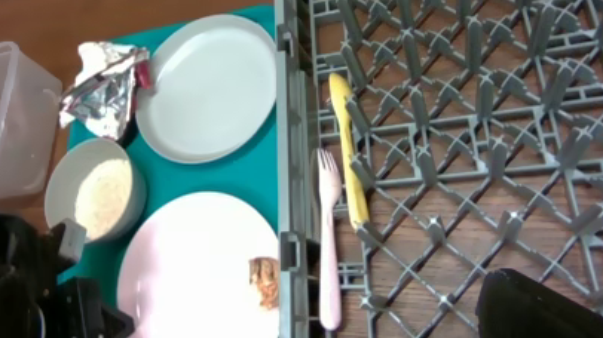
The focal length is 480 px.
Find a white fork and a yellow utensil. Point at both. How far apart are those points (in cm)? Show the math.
White fork: at (331, 184), depth ≈ 43.8 cm
Yellow utensil: at (340, 91), depth ≈ 46.4 cm
Offset in the image plane ≈ 8.7 cm
Depth offset = 46.4 - 43.8 = 2.6 cm
Total distance = √(offset in the image plane² + depth offset²) = √(8.7² + 2.6²) = 9.1 cm
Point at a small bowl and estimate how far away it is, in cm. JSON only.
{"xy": [97, 150], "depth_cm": 56.5}
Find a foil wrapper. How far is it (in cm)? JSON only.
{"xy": [97, 103], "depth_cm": 58.7}
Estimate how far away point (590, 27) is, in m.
0.42
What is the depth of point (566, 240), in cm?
37.2
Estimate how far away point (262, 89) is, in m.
0.54
